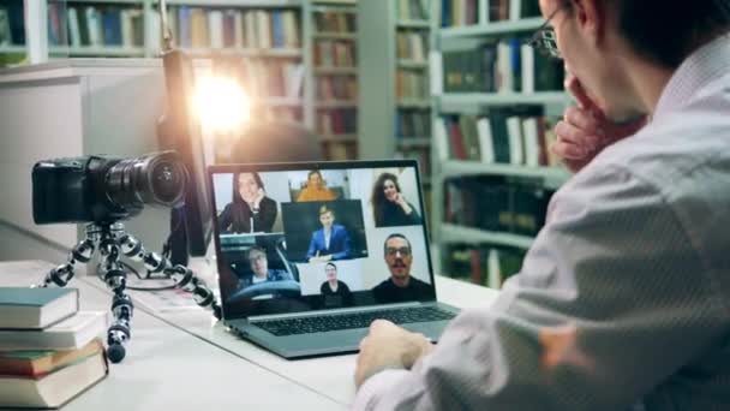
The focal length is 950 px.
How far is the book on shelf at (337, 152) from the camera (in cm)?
655.1
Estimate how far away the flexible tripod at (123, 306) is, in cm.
151.8
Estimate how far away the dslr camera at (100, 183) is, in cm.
147.7
